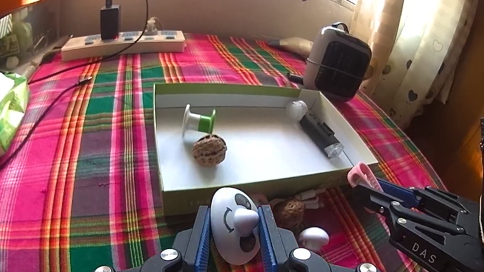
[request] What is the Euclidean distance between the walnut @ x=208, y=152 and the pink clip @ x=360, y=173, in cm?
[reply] 14.1 cm.
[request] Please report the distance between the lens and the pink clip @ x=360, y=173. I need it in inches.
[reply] 7.1 in.
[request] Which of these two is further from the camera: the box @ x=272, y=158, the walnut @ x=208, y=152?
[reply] The box.
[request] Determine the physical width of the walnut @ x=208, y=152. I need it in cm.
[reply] 3.1 cm.
